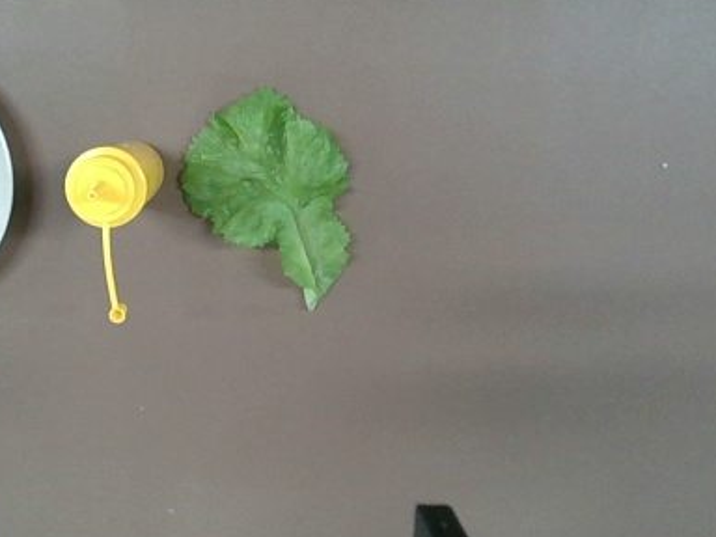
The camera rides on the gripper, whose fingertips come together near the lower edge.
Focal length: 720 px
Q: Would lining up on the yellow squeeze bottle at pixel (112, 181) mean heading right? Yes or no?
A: no
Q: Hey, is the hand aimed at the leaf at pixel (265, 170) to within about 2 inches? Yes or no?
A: no
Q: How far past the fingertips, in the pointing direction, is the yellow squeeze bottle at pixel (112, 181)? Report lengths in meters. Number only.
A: 0.256
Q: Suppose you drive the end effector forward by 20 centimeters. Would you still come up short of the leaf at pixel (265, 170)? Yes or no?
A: yes
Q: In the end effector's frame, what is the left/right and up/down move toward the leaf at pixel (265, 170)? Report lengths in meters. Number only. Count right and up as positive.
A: [0.022, 0.081]
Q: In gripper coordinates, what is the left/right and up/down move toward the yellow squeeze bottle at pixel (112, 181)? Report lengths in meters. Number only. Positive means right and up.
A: [-0.068, 0.074]
